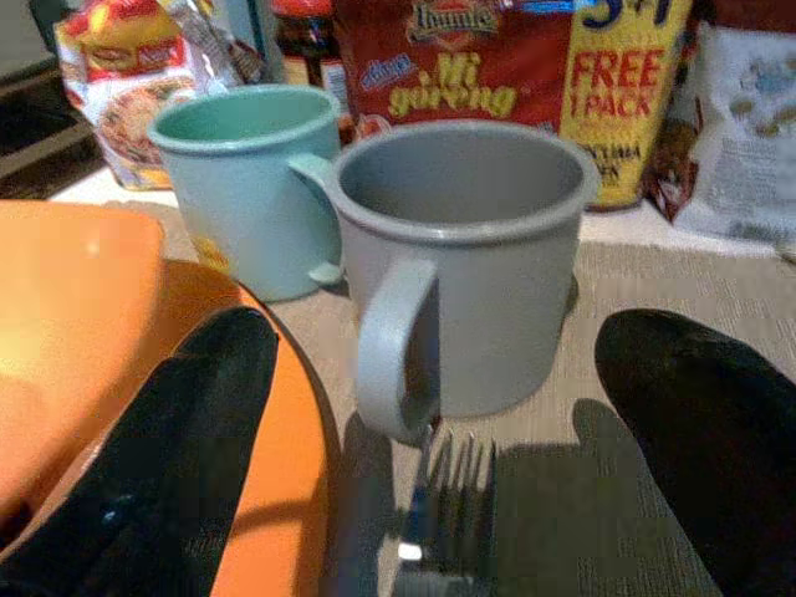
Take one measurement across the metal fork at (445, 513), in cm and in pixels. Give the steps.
Actual size: about 2.4 cm
Opposite edges: (409, 512), (494, 515)
Size in pixels = sqrt((494 - 409)^2 + (515 - 512)^2) = 85 px
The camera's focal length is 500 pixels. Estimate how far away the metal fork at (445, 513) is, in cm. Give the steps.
Distance from the camera = focal length * actual size / size in pixels = 500 * 2.4 / 85 = 14.1 cm
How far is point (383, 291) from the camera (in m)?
0.12
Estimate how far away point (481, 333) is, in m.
0.14
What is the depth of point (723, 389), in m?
0.07
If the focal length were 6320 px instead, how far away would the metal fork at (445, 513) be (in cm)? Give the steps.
Distance from the camera = focal length * actual size / size in pixels = 6320 * 2.4 / 85 = 178.4 cm
